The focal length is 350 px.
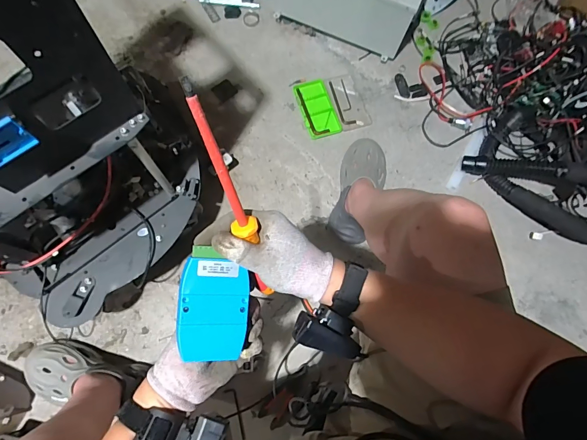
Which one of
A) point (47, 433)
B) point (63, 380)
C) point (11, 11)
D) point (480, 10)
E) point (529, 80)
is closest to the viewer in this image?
point (11, 11)

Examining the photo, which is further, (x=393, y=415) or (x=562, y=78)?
(x=562, y=78)

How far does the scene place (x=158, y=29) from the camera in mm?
1110

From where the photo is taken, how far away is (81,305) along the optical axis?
2.307 feet

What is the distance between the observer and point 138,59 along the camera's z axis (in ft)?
3.530

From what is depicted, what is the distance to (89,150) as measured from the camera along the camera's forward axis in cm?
54.0

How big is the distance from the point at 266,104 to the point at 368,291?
0.827 metres

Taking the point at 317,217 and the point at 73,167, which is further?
the point at 317,217

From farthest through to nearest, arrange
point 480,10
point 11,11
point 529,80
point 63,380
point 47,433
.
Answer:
point 480,10, point 529,80, point 63,380, point 47,433, point 11,11

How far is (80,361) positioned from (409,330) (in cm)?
72.5

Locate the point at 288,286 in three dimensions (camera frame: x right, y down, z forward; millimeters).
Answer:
(-5, 68, 356)

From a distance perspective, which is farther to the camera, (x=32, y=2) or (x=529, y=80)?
(x=529, y=80)

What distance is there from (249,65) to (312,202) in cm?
48.0

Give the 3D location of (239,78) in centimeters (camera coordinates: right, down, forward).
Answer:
(-16.7, -43.5, 107.7)

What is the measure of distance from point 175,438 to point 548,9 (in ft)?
5.053

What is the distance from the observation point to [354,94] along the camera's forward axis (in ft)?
3.531

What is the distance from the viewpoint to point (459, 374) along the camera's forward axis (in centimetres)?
34.1

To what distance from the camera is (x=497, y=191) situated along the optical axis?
0.978 metres

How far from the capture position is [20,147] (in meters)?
0.438

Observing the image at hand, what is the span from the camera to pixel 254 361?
0.849m

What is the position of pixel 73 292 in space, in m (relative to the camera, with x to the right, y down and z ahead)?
(-0.452, 0.148, 0.711)

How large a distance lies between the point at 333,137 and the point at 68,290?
0.767 m

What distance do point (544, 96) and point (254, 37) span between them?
0.869m
